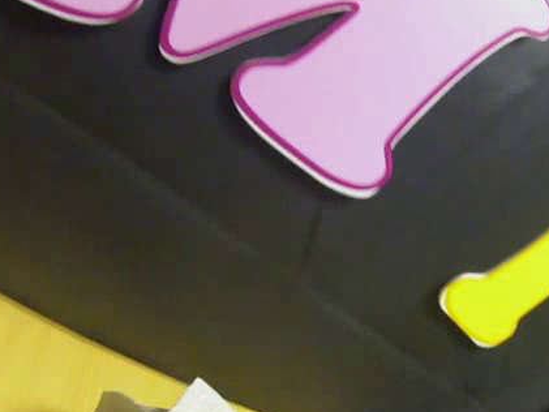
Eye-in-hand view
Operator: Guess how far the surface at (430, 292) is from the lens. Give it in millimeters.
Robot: about 372 mm
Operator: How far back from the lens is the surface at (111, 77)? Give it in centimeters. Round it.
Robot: about 26 cm
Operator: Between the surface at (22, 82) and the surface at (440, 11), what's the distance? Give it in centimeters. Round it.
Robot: about 30 cm
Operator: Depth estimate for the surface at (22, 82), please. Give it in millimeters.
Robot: about 253 mm
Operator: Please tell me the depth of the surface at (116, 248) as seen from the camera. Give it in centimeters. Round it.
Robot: about 33 cm
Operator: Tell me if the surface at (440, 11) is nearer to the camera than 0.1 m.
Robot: no
